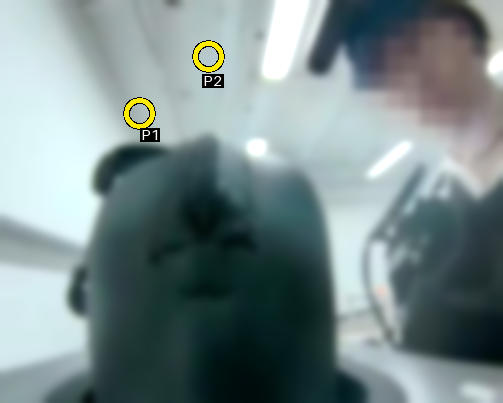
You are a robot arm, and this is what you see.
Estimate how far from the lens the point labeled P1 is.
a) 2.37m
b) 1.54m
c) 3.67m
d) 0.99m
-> a
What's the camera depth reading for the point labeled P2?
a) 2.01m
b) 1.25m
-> a
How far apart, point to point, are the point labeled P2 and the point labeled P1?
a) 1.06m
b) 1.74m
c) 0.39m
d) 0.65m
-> a
